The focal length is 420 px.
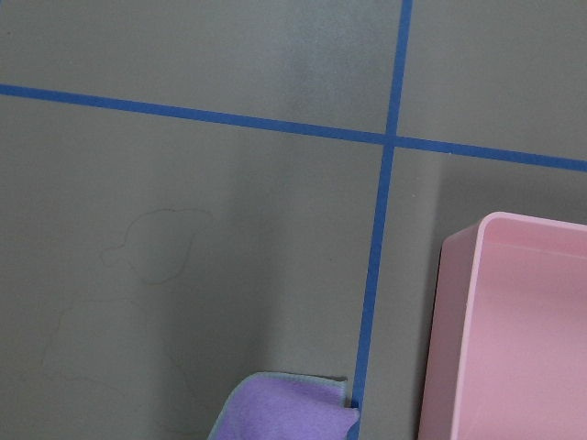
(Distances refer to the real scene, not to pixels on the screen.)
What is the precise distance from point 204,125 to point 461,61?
25.2 centimetres

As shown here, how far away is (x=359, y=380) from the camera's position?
1.238 ft

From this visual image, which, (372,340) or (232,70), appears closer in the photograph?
(372,340)

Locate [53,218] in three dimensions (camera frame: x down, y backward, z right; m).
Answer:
(0.000, -0.397, -0.226)

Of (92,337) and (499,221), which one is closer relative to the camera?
(499,221)

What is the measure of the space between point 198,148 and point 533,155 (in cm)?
31.2

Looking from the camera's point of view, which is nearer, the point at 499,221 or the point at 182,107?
the point at 499,221

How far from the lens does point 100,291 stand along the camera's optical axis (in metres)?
0.389

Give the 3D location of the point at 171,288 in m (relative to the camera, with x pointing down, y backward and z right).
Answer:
(0.064, -0.388, -0.113)

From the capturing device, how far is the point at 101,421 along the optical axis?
37.8 cm

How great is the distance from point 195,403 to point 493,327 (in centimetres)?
27.4

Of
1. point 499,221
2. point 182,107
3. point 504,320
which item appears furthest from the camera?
point 182,107

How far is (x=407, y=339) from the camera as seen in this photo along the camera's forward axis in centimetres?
37.9

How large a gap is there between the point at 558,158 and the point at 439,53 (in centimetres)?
14.7

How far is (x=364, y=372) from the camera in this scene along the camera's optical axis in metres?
0.378

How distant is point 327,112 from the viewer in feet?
1.316

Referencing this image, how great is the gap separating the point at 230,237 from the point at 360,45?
0.222 metres

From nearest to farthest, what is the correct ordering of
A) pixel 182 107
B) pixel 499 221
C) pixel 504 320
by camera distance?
1. pixel 499 221
2. pixel 504 320
3. pixel 182 107

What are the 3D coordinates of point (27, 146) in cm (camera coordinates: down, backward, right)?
(-6.9, -40.4, -25.5)

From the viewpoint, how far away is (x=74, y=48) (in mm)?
413

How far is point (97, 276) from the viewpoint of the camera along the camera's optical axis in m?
0.391

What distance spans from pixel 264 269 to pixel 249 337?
0.062 meters

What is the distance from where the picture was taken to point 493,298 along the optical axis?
1.243 ft
